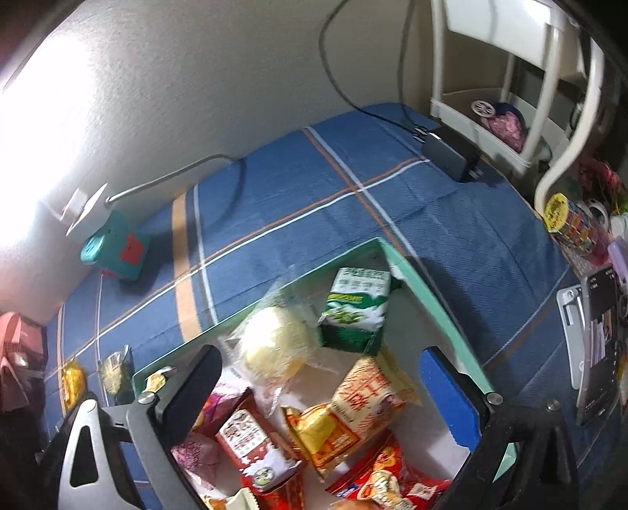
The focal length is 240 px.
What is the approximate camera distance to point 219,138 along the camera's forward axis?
0.311 metres

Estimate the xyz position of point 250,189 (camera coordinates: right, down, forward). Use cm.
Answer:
(-8.4, -8.8, 30.7)

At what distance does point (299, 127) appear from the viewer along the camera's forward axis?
354 millimetres

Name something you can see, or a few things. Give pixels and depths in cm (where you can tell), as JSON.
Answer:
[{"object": "orange pack", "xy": [353, 408], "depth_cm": 12.9}, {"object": "green biscuit pack", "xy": [355, 310], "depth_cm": 15.5}, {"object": "box", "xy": [416, 275]}, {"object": "clear-wrapped pale bun", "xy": [270, 347]}]

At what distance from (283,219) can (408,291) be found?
15.4cm

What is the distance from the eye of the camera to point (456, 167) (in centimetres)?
24.1

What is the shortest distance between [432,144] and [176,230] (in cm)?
36.4

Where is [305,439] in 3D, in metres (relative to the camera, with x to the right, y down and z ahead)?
(-0.007, 0.123, 0.127)

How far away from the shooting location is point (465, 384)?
0.211ft

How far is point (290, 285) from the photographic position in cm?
19.7

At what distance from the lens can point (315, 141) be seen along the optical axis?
0.334m

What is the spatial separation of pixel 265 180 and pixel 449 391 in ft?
1.008

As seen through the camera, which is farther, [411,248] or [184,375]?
[411,248]

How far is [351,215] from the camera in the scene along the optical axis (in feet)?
0.836

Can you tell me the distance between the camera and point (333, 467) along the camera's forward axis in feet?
0.399

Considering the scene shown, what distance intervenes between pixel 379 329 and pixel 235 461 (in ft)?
0.499

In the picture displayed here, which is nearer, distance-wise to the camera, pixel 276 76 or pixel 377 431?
pixel 377 431

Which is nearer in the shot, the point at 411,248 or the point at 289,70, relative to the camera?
the point at 411,248
